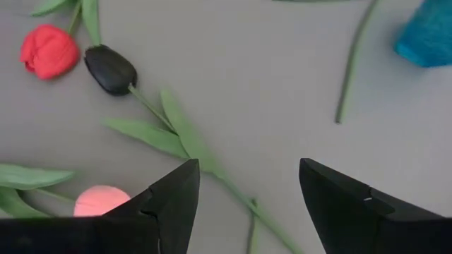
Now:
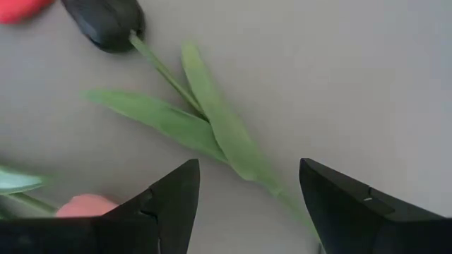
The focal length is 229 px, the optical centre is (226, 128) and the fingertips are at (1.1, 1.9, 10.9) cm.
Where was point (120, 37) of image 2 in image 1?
[123, 86]
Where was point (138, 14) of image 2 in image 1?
[134, 73]
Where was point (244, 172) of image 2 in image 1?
[204, 166]
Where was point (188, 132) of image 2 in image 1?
[164, 142]
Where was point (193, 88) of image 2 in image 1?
[167, 114]
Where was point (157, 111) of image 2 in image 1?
[144, 130]
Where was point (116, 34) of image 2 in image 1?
[121, 85]
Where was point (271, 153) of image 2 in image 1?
[223, 155]
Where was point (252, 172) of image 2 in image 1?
[209, 166]
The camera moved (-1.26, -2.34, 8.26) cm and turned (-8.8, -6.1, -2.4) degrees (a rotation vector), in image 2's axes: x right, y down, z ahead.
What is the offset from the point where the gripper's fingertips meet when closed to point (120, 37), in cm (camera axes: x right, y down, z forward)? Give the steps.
Match in image 1: (123, 86)
Lens distortion: small
Without the rotation = (123, 86) rotated by (8.8, 6.1, 2.4) degrees = (150, 47)
Disparity in x = 150 - 120 = 30 px
Pixels from centre = 150 - 226 = -76 px
Depth = (focal length · move right - pixels from centre · move ahead) / disparity = (229 · (-1.26) - (-76) · 8.26) / 30 = (-288.54 - (-627.76)) / 30 = 339.22 / 30 = 11.3 cm
Right of the camera = (x - centre x) · depth / focal length = (120 - 226) · 11.3 / 229 = -5.2 cm
Down from the camera = (y - centre y) · depth / focal length = (37 - 128) · 11.3 / 229 = -4.5 cm
Offset = (right, down, depth) - fingertips = (-5.2, -4.5, 11.3) - (1.1, 1.9, 10.9) = (-6.3, -6.4, 0.4) cm
Would the fingertips close on that exact spot? no
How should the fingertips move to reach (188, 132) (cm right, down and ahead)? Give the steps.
Match in image 1: (164, 142)
Lens distortion: small
Without the rotation = (164, 142) rotated by (8.8, 6.1, 2.4) degrees = (190, 105)
Disparity in y = 105 - 132 = -27 px
Pixels from centre = 105 - 128 = -23 px
Depth = (focal length · move down - pixels from centre · move ahead) / disparity = (229 · (-2.34) - (-23) · 8.26) / (-27) = (-535.86 - (-189.98)) / (-27) = -345.88 / (-27) = 12.8 cm
Right of the camera = (x - centre x) · depth / focal length = (188 - 226) · 12.8 / 229 = -2.1 cm
Down from the camera = (y - centre y) · depth / focal length = (132 - 128) · 12.8 / 229 = 0.2 cm
Offset = (right, down, depth) - fingertips = (-2.1, 0.2, 12.8) - (1.1, 1.9, 10.9) = (-3.2, -1.7, 1.9) cm
Would the fingertips close on that exact spot? no
